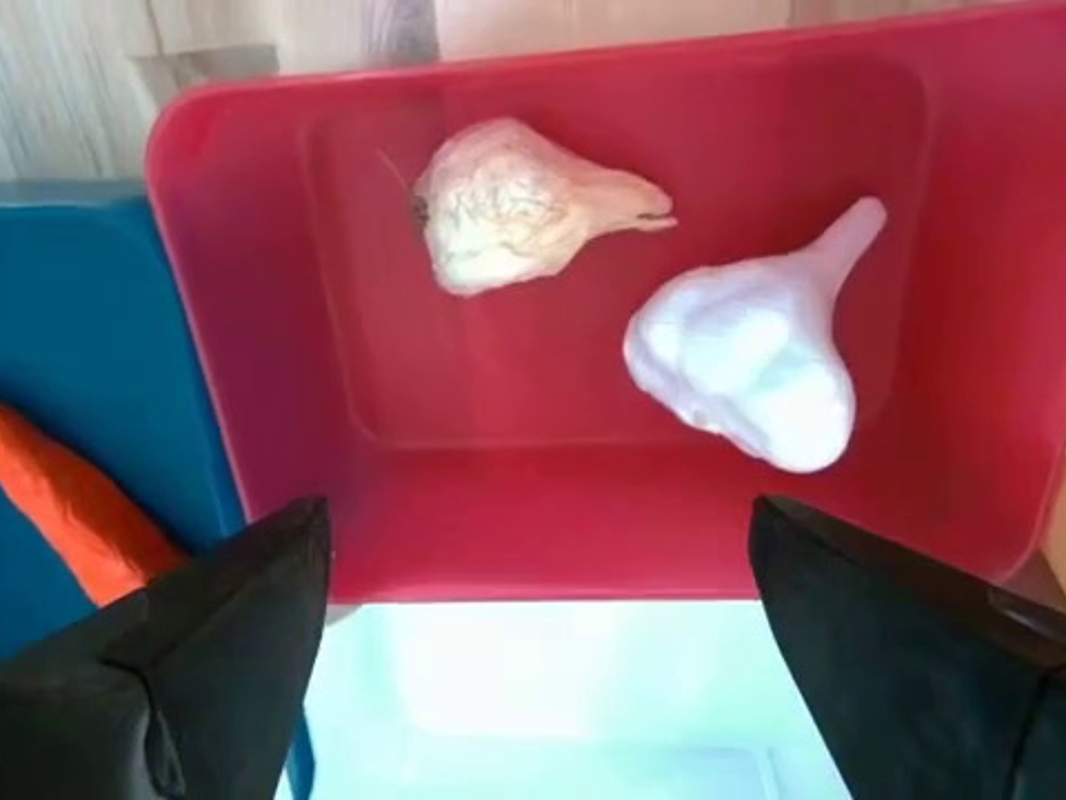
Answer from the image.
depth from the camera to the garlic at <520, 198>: 16.3 cm.
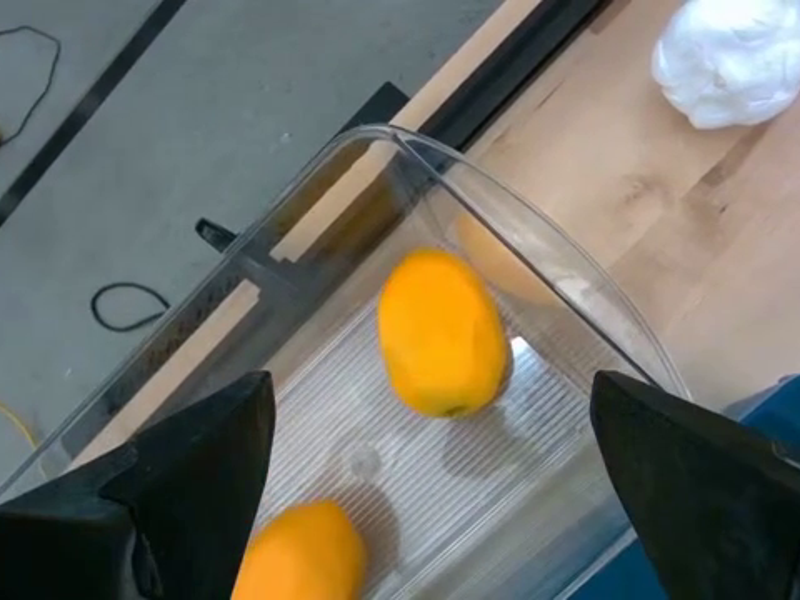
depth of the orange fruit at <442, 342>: 21.8 cm.
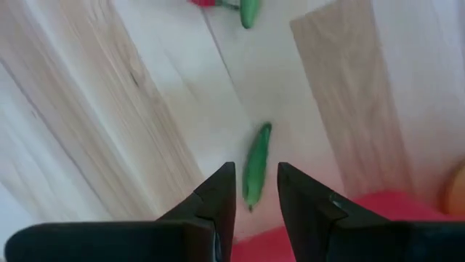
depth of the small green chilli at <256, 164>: 15.2 cm.
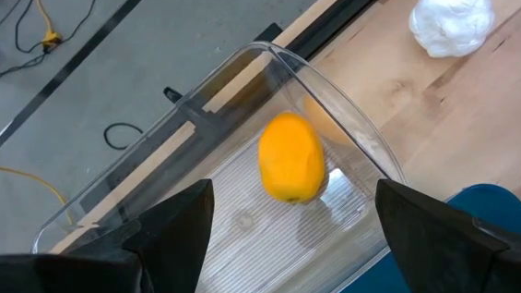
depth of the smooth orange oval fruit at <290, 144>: 23.1 cm.
